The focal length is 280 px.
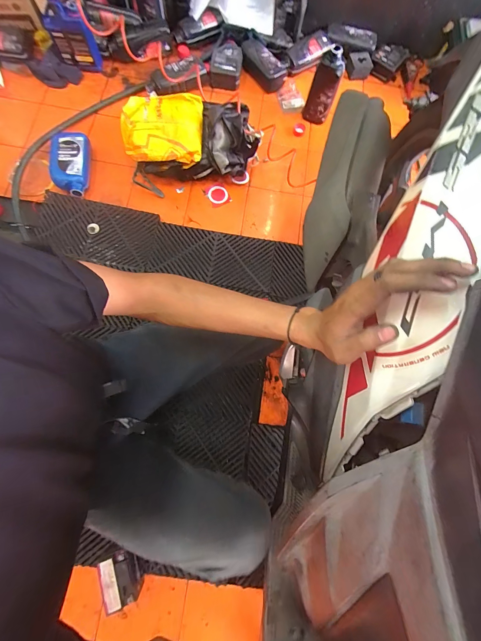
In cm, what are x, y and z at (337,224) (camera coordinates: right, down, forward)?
(19.9, -19.8, 57.5)

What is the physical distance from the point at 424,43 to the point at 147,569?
2.080 metres

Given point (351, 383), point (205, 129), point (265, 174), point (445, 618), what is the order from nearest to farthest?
1. point (445, 618)
2. point (351, 383)
3. point (205, 129)
4. point (265, 174)

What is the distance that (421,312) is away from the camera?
0.891 ft

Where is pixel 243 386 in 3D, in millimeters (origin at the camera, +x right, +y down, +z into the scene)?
(10, 195, 828)

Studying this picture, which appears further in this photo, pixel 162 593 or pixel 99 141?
pixel 99 141

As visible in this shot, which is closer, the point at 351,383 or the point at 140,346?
the point at 351,383

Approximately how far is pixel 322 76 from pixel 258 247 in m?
0.574

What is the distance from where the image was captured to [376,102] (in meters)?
0.586

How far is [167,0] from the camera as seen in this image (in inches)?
41.21

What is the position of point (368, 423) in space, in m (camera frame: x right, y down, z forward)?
(0.149, 0.119, 0.326)

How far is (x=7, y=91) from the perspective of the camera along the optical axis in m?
1.009

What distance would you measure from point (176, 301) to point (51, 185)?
2.786ft

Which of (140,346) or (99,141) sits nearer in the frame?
(140,346)

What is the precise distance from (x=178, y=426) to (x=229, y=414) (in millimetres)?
147

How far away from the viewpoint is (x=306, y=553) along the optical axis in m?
0.383

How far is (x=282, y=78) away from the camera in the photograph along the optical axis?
1.038 metres

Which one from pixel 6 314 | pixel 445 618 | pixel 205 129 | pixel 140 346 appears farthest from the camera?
pixel 205 129

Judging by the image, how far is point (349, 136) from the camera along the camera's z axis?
55.7cm

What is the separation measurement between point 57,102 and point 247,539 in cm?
146.9

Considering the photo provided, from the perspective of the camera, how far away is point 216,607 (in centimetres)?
68.0

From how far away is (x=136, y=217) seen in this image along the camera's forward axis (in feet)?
3.027

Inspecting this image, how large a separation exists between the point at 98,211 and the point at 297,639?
1.163 m
